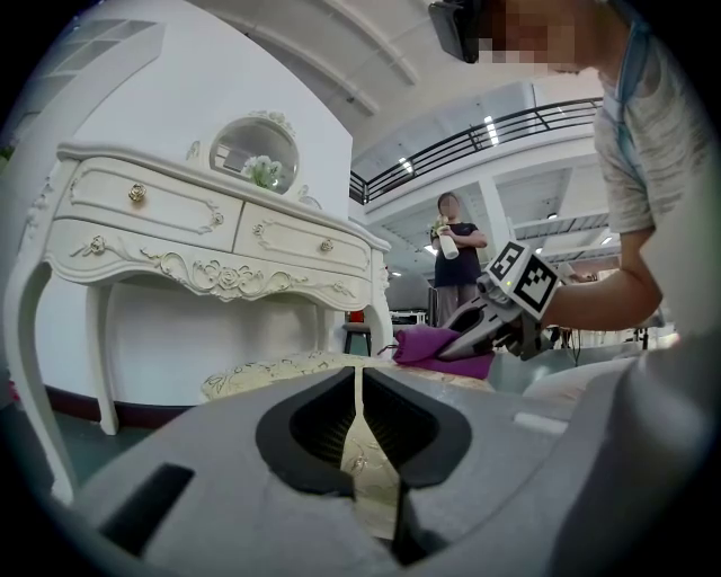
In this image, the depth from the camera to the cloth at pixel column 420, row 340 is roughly 22 cm.
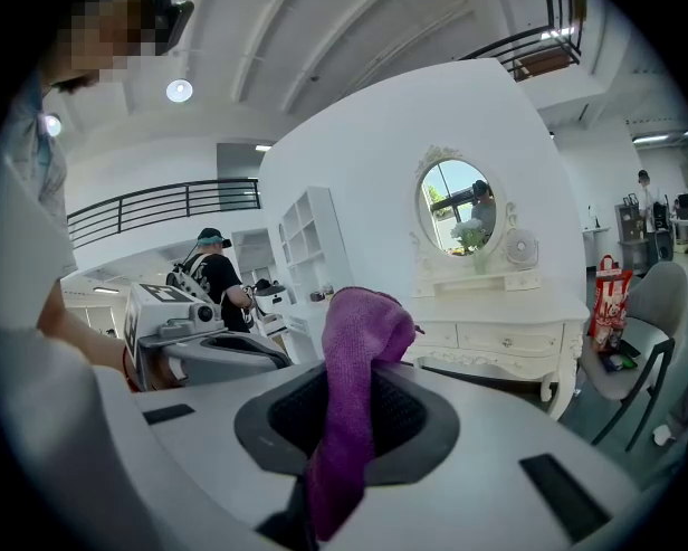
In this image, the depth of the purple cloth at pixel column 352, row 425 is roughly 8 cm.
